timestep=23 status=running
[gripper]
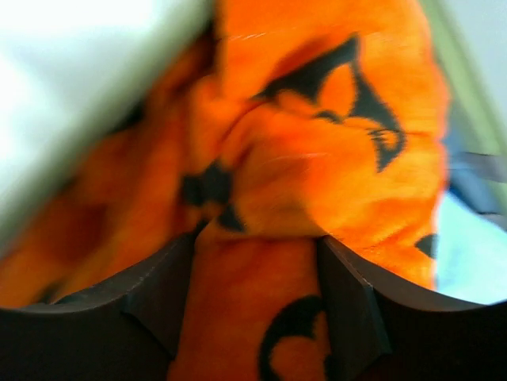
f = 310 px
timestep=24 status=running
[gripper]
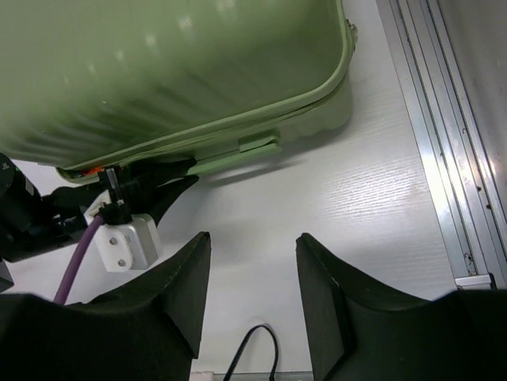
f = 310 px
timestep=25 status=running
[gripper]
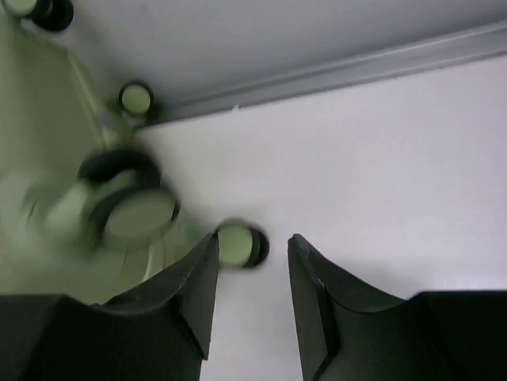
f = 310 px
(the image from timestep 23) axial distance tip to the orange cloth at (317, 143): 0.013 metres
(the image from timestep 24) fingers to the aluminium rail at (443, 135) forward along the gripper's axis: 0.198 metres
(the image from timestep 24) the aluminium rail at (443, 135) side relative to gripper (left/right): Right
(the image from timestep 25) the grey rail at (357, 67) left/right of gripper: Right
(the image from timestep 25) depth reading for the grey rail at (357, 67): 0.405 metres
